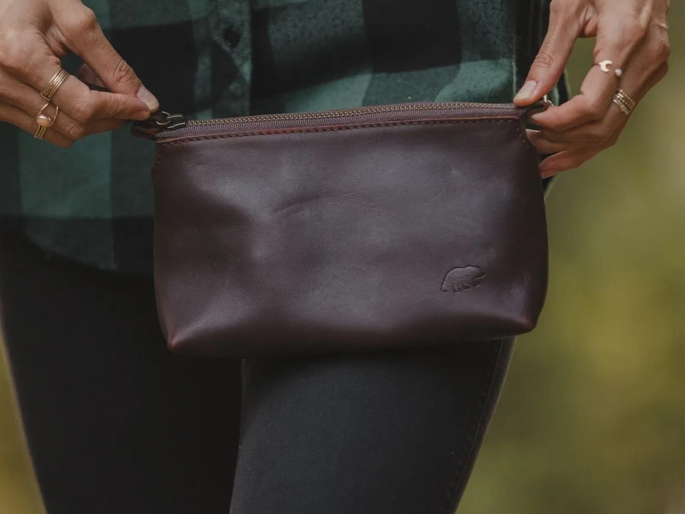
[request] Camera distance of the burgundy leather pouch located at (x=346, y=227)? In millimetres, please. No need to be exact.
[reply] 939
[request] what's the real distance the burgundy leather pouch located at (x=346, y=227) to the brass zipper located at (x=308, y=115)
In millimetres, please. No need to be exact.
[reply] 64
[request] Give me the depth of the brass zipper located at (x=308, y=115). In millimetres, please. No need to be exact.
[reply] 947
